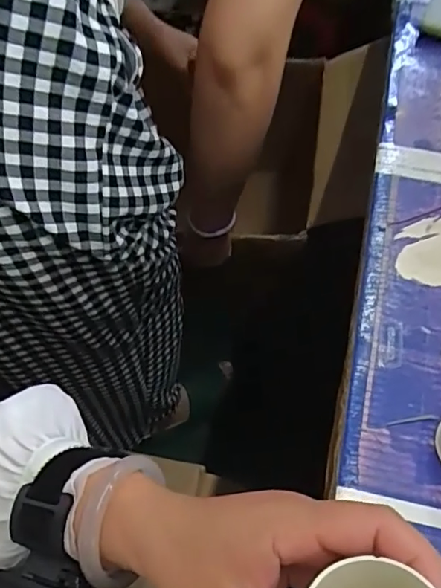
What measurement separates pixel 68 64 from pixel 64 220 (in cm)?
10.2

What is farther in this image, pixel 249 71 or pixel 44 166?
pixel 249 71

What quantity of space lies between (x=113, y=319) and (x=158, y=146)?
19.4 cm

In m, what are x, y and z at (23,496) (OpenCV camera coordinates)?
(-0.105, 0.109, 0.278)

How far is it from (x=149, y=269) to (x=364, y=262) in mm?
204

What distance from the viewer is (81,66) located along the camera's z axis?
37.0 centimetres

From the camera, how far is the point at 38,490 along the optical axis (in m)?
0.278

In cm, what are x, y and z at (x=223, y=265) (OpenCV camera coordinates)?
(0.4, -3.7, 82.5)

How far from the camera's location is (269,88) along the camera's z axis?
0.564 meters

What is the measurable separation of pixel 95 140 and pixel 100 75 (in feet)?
0.140

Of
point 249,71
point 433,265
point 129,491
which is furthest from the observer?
point 249,71

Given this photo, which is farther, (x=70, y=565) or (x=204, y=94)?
(x=204, y=94)

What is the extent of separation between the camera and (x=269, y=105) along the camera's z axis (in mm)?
586

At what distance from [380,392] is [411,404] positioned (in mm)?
22

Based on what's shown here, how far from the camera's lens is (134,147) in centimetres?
43.6

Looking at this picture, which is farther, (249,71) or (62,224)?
(249,71)

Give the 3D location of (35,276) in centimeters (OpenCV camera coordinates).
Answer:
(-15.0, -1.1, 44.9)

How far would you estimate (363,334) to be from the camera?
1.348 feet

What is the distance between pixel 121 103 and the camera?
0.399m

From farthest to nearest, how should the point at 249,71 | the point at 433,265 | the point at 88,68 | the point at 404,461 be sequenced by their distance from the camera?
the point at 249,71 > the point at 433,265 > the point at 88,68 > the point at 404,461

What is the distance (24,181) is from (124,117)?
3.28 inches

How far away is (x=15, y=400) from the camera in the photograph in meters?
0.317

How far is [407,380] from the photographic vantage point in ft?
1.244
